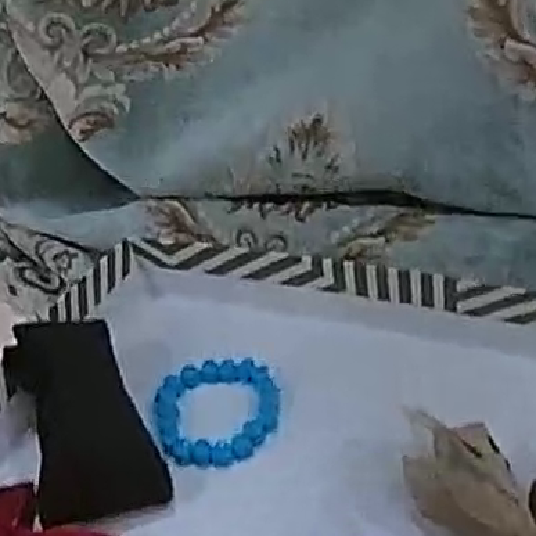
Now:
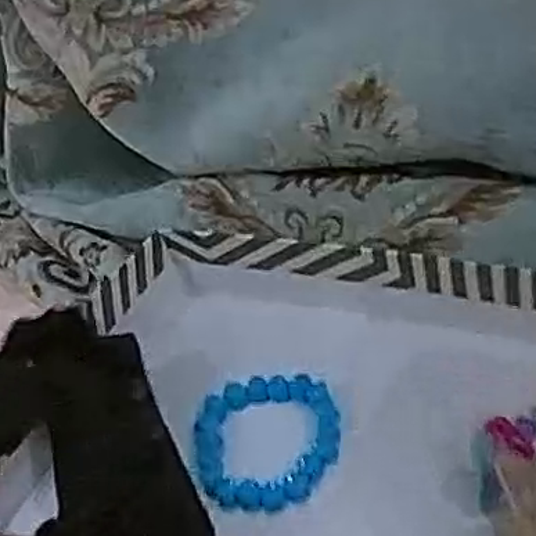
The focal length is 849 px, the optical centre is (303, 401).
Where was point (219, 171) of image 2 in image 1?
[181, 194]
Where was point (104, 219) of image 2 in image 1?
[75, 231]
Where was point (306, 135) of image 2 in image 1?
[260, 164]
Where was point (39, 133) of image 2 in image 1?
[20, 153]
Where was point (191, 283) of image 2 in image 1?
[153, 284]
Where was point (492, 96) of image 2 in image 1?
[418, 136]
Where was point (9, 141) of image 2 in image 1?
out of view
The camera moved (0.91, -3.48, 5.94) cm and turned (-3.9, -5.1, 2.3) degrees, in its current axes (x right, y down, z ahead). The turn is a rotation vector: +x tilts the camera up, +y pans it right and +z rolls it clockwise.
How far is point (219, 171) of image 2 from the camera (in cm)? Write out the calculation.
Match in image 1: (181, 194)
Lens distortion: too large to triangulate
Estimated depth ≈ 41.7 cm
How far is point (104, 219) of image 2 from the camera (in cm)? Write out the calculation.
Match in image 1: (75, 231)
Lens distortion: too large to triangulate
Estimated depth ≈ 44.3 cm
